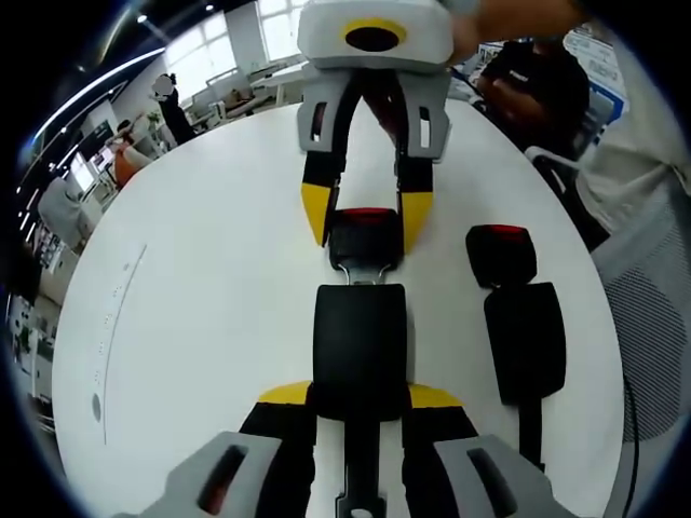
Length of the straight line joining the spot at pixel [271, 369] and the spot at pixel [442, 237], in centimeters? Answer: About 16.3 centimeters, straight-line.
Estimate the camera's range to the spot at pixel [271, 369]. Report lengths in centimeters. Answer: The spot at pixel [271, 369] sits about 13.4 centimeters away.
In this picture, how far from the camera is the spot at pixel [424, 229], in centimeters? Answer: The camera is 18.3 centimeters from the spot at pixel [424, 229].
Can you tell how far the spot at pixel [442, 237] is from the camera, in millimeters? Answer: 177 millimeters, roughly.
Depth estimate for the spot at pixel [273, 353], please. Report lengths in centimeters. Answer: About 14.0 centimeters.
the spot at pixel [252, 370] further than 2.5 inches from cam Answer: yep
